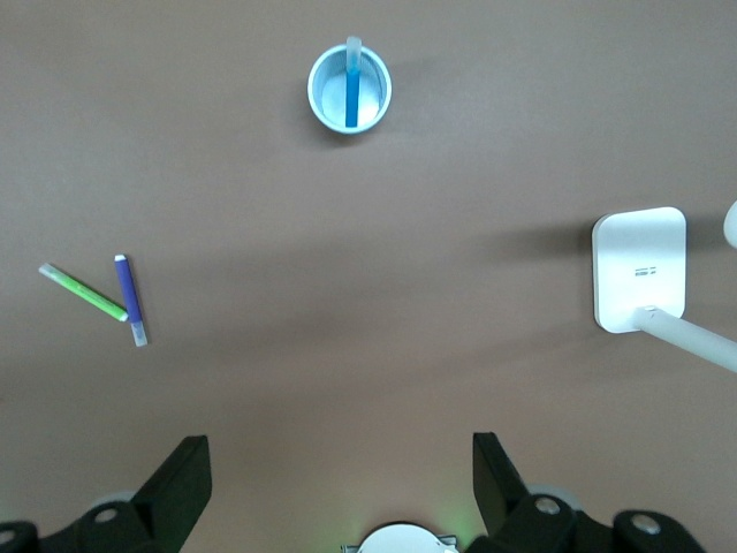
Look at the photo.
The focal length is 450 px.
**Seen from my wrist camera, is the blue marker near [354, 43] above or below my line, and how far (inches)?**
10.6 inches up.

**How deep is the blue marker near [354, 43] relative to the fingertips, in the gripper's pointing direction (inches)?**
13.2 inches.

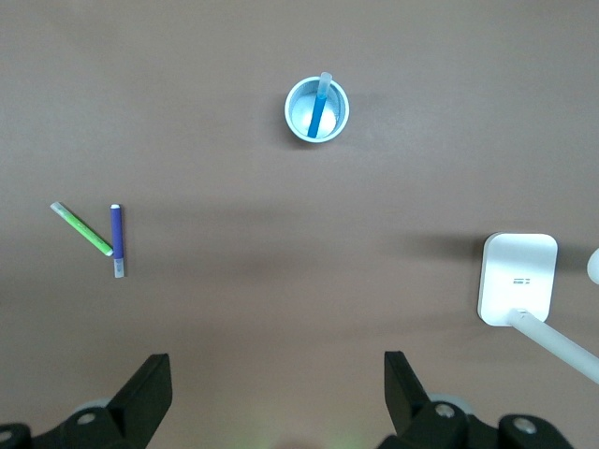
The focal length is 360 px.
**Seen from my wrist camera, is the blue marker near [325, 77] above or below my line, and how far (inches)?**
8.8 inches up.

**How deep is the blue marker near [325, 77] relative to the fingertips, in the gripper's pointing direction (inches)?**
14.2 inches.

